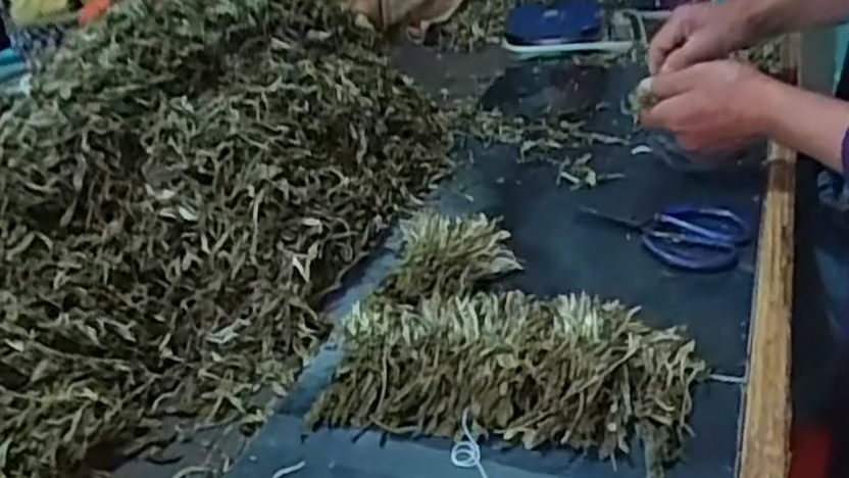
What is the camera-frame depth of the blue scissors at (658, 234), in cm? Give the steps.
Edges: (582, 212), (737, 213)
Physical span across the line of sight ≈ 13.6 cm
Apparent span = √((737 - 582)² + (213 - 212)²) = 155 px
Focal length ≈ 790 px
Distance from the camera = focal length · physical span / apparent span = 790 · 13.6 / 155 = 69.3 cm
